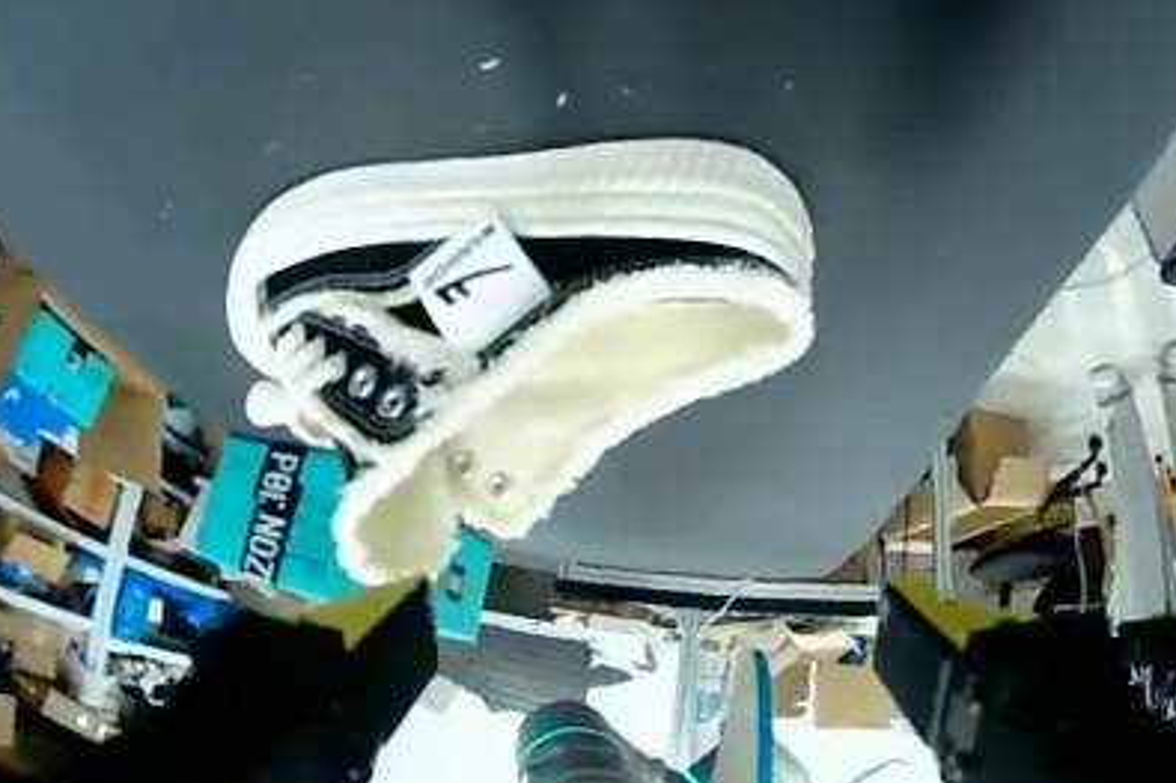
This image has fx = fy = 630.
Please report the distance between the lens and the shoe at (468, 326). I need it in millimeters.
The range from the camera to the shoe at (468, 326) is 180mm.
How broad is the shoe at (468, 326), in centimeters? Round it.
Side to side, the width of the shoe at (468, 326) is about 12cm.
